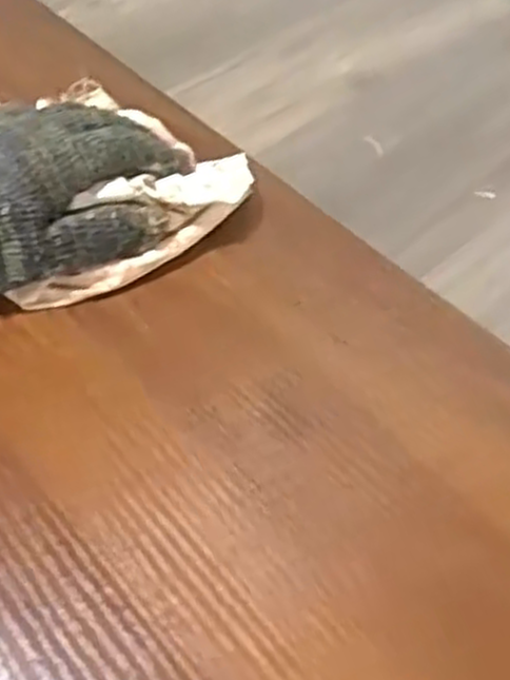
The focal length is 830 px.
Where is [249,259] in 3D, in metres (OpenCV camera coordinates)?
(-0.003, -0.041, 0.424)

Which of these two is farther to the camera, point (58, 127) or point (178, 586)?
point (58, 127)

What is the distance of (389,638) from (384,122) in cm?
47.5

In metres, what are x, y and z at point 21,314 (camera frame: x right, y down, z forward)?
(-0.112, -0.012, 0.395)

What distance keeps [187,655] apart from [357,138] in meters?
0.471

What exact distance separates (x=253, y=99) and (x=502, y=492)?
45.9 centimetres

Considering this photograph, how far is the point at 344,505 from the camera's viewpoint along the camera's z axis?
34.0cm

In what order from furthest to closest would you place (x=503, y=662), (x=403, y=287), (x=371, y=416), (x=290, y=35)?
1. (x=290, y=35)
2. (x=403, y=287)
3. (x=371, y=416)
4. (x=503, y=662)

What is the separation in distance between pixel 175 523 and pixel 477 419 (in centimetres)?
14.0

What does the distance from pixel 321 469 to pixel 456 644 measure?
82mm

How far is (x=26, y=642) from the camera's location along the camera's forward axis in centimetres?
30.2

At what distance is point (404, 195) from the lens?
2.094 ft

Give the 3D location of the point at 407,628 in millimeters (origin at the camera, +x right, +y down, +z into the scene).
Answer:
(55, 105, 311)

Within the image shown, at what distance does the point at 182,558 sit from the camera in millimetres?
326

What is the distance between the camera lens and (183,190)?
0.407 m

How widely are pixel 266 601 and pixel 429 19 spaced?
2.112 ft

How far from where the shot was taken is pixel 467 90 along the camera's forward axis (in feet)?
2.350

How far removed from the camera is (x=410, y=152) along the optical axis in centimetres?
66.3

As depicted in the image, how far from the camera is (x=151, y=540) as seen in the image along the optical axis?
12.91 inches

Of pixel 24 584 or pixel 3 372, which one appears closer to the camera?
pixel 24 584

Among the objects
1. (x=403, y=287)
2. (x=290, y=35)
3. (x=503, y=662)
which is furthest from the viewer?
(x=290, y=35)

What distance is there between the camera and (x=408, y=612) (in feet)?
1.035

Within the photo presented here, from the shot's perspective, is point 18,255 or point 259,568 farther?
point 18,255
